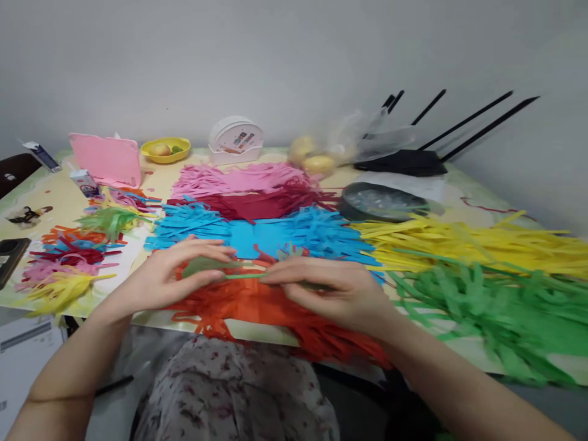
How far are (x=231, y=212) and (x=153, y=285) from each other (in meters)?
0.37

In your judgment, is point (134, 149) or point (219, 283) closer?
point (219, 283)

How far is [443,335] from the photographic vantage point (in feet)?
1.60

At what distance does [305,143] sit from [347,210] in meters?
0.31

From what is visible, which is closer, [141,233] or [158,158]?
[141,233]

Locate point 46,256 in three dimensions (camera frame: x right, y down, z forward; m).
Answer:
(-0.498, 0.109, 0.234)

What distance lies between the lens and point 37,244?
252mm

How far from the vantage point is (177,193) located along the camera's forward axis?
51.8cm

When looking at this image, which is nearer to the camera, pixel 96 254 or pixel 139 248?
pixel 96 254

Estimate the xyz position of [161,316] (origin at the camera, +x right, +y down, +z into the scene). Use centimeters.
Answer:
(-21.0, 23.3, 28.8)

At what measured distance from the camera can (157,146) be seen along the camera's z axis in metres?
0.57

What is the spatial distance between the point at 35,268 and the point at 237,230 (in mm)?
479

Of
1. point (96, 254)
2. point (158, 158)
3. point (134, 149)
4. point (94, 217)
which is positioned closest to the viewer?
point (96, 254)

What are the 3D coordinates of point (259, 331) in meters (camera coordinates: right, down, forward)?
(-0.050, 0.249, 0.345)

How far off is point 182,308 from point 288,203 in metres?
0.41

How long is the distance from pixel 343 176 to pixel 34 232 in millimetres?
940

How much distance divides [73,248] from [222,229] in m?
0.34

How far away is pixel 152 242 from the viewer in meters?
0.38

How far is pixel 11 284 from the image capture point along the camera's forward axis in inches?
7.22

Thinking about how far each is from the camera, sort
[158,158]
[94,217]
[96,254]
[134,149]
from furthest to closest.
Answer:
[158,158]
[134,149]
[94,217]
[96,254]

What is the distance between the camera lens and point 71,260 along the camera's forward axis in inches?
9.73

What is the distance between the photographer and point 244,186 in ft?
1.97

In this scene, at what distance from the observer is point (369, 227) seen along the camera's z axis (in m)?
0.60
